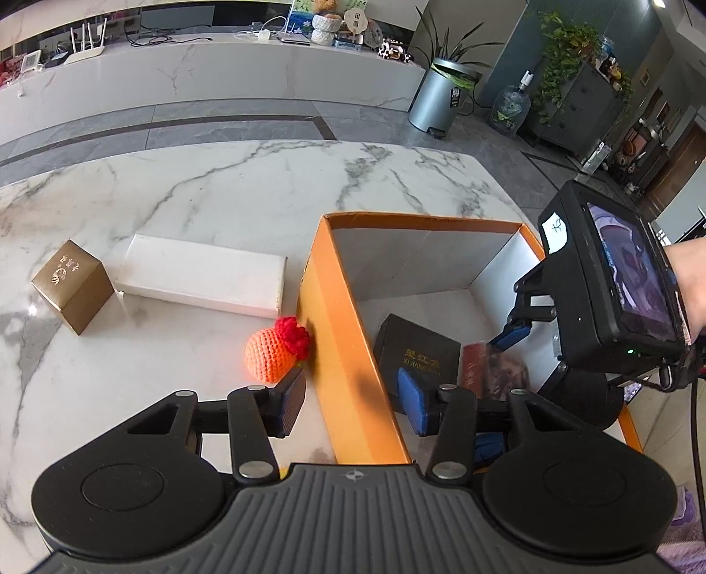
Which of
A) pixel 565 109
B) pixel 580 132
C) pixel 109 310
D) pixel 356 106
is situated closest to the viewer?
pixel 109 310

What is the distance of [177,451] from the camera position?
59mm

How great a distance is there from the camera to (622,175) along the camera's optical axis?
9.606ft

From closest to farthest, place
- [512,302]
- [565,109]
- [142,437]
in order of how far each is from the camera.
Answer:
[142,437], [512,302], [565,109]

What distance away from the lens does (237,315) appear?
0.265 meters

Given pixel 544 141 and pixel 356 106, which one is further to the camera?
pixel 544 141

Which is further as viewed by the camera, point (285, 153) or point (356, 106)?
point (356, 106)

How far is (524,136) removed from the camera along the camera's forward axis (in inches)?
84.36

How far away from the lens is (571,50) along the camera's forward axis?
1451mm

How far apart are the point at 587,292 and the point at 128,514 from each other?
17.5 cm

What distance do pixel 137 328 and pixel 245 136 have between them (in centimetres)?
107.1

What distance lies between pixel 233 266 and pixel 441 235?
6.74 inches

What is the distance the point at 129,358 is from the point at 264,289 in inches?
5.01

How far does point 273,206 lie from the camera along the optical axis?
35.2cm

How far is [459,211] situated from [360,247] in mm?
278

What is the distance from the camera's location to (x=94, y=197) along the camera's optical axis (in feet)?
0.937

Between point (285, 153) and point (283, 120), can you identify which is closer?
point (285, 153)

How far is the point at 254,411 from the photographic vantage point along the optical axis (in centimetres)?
8.3

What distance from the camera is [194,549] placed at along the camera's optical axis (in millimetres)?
35

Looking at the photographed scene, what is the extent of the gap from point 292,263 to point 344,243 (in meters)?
0.104

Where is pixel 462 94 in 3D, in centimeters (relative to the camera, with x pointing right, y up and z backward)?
(54.3, 98.1, -135.9)

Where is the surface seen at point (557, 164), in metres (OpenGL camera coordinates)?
(1.660, 1.038, -2.151)

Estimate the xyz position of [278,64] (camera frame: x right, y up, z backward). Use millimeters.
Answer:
(-336, 1012, -1183)
